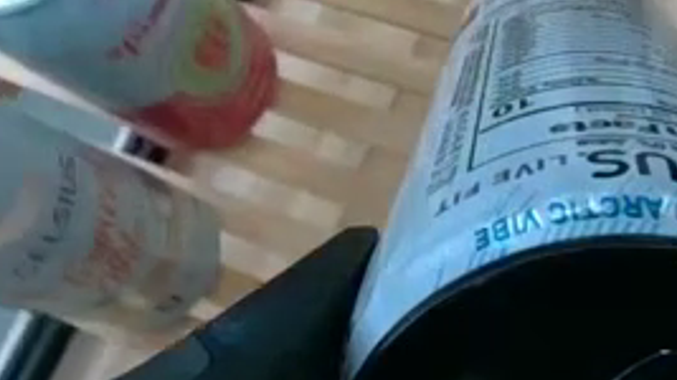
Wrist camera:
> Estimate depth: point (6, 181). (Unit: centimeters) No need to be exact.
~24 cm
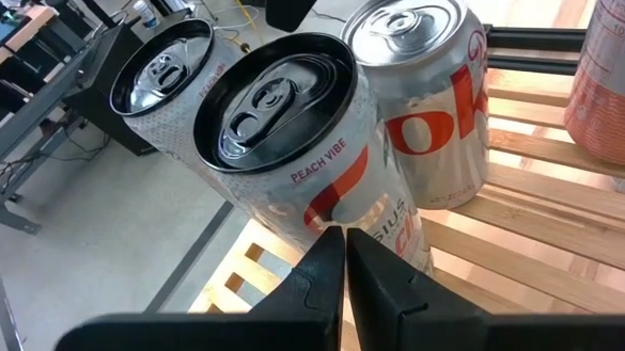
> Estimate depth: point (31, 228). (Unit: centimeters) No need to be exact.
~232 cm
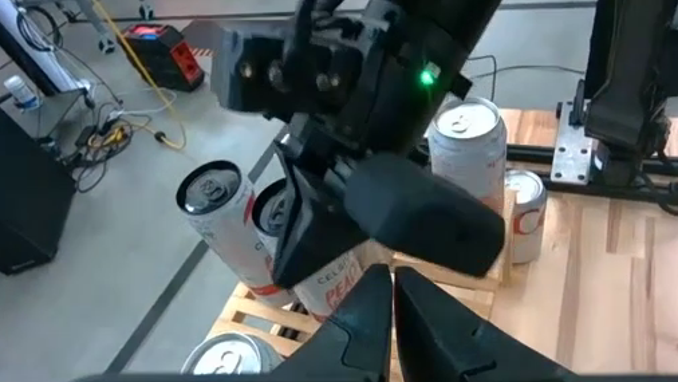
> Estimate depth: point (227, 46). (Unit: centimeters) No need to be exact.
~17 cm
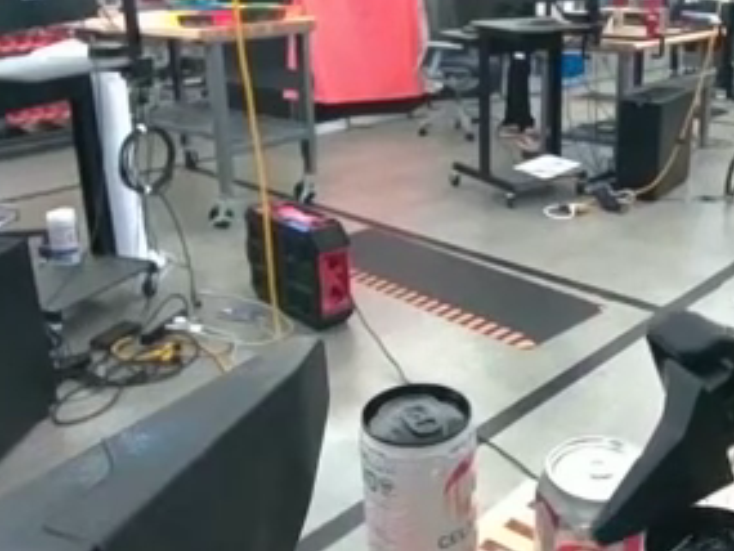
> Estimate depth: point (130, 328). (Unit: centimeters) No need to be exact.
~328 cm
